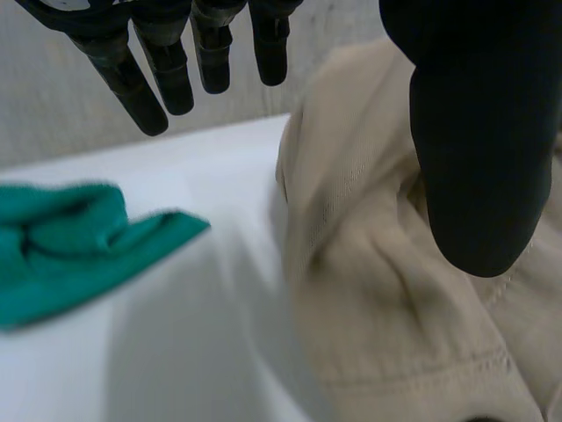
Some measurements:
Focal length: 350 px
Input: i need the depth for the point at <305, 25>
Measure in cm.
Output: 60.6 cm.
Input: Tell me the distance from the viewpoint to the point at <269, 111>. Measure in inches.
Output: 25.6 in.
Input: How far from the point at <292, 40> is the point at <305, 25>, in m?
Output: 0.032 m.
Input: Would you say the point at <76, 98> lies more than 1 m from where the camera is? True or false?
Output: False.
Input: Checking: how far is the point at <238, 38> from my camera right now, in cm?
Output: 57.6 cm.
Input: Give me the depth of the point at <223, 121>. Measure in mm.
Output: 630 mm.
